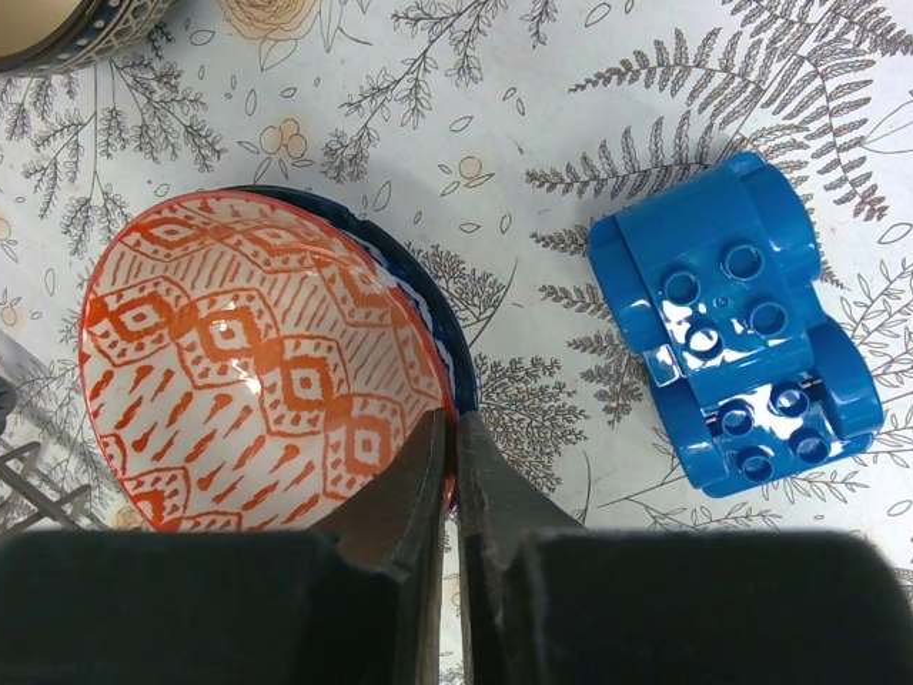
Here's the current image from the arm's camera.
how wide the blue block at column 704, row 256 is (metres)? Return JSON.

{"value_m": 0.050}

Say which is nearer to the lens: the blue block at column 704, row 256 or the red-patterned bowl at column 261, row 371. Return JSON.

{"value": "blue block"}

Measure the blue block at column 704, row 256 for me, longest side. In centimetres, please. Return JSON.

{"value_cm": 9.2}

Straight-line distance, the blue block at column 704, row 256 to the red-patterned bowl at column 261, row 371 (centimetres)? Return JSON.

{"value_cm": 13.0}

